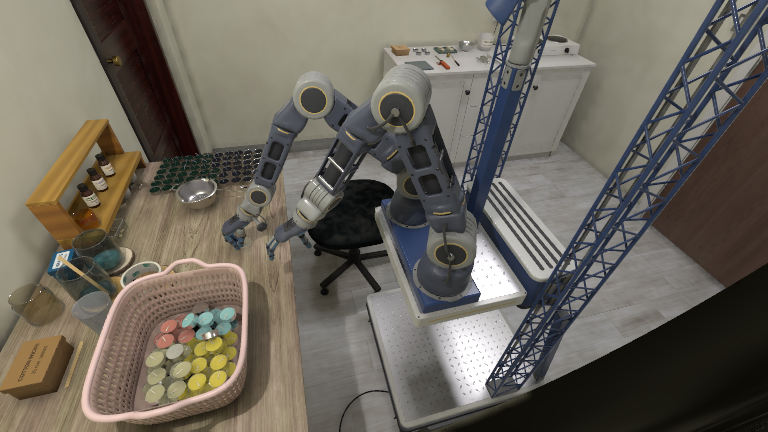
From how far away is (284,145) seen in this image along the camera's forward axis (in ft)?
2.94

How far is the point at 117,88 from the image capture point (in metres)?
1.59

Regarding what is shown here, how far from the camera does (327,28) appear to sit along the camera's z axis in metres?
2.34

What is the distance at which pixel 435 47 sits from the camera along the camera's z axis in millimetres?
2530

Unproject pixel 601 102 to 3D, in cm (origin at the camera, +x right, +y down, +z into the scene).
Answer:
(175.1, -91.4, 276.6)

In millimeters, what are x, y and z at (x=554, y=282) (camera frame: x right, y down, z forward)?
(461, 180, 930)

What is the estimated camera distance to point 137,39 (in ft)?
6.38

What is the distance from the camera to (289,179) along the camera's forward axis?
2604 mm

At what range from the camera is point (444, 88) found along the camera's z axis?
2300 millimetres

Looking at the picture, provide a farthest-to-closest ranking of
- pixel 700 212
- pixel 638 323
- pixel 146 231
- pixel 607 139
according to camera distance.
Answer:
pixel 607 139 > pixel 700 212 > pixel 638 323 > pixel 146 231

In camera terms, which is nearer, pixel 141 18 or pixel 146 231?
pixel 146 231

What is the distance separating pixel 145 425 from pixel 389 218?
2.538 feet

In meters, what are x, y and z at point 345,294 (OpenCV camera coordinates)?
(-0.210, 0.428, 1.873)

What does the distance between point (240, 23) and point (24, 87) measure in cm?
142.9

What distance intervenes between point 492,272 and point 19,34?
5.262ft

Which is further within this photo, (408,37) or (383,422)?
(408,37)

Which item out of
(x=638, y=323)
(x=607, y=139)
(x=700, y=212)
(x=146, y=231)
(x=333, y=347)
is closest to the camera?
(x=146, y=231)

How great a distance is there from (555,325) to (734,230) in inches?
67.20

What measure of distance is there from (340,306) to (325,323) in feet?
0.40

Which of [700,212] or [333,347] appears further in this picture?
[700,212]

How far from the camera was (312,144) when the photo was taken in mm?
2878

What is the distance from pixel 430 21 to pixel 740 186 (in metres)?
2.13

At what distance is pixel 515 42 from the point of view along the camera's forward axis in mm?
689
